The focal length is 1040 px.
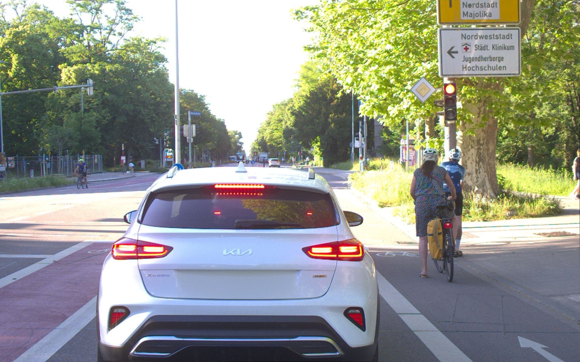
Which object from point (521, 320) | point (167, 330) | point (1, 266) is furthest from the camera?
point (1, 266)

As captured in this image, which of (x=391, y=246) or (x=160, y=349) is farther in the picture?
(x=391, y=246)

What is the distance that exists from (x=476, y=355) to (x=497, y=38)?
1480 cm

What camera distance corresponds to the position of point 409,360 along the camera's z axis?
8194 millimetres

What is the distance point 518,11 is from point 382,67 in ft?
11.2

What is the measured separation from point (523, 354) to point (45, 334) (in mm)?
4127

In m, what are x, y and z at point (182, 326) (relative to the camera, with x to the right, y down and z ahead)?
(-0.62, 0.87, 6.05)

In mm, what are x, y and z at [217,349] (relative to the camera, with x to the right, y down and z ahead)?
(-409, 998, 6045)

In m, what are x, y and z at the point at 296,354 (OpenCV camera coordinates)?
(0.05, 1.03, 6.05)

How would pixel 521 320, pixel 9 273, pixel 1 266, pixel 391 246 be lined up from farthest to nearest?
pixel 391 246, pixel 1 266, pixel 9 273, pixel 521 320

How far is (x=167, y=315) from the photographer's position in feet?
20.1

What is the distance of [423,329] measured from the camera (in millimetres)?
9595

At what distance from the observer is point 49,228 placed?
74.2 ft

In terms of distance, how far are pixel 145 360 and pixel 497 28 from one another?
17551 millimetres

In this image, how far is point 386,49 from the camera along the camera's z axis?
2696 centimetres

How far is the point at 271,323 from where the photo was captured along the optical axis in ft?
19.9

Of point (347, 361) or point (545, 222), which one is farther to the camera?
point (545, 222)

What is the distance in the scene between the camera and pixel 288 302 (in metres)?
6.10

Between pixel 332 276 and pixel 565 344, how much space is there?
3.59 metres

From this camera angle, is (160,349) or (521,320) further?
(521,320)

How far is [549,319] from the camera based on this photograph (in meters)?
10.4

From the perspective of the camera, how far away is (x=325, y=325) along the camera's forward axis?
20.0 ft

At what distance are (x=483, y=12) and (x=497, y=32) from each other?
1.75 feet
